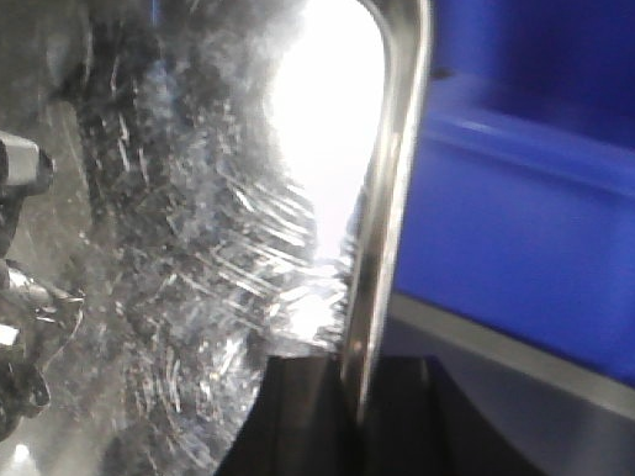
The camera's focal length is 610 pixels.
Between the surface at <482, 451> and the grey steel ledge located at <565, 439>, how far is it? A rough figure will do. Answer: 33 cm
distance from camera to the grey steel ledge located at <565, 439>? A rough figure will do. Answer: 37 cm
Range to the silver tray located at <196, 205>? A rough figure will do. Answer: 16 cm
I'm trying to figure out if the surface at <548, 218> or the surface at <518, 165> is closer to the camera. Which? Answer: the surface at <518, 165>
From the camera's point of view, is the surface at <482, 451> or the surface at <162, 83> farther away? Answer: the surface at <162, 83>
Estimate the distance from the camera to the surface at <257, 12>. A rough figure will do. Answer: 15 cm
